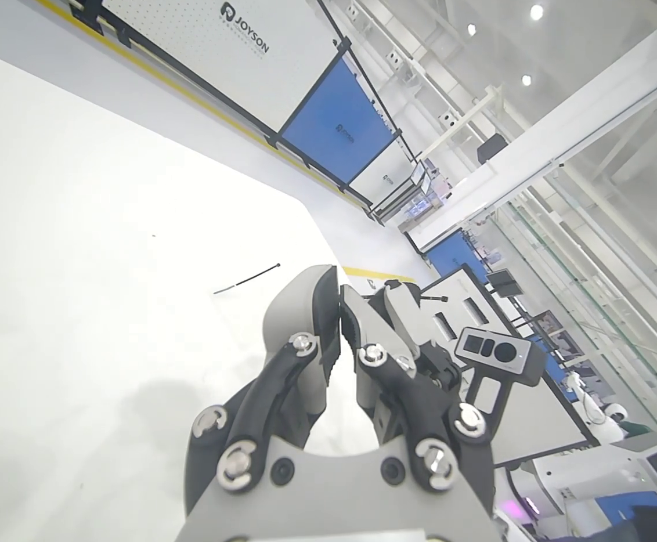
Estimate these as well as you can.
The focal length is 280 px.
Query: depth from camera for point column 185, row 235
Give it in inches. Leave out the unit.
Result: 13.6
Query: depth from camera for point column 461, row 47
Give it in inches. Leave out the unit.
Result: 181.4
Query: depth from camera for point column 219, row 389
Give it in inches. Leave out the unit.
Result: 10.2
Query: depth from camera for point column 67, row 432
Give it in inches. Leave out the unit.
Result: 6.6
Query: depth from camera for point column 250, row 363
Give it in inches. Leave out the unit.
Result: 11.9
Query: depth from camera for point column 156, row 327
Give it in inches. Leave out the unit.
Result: 9.9
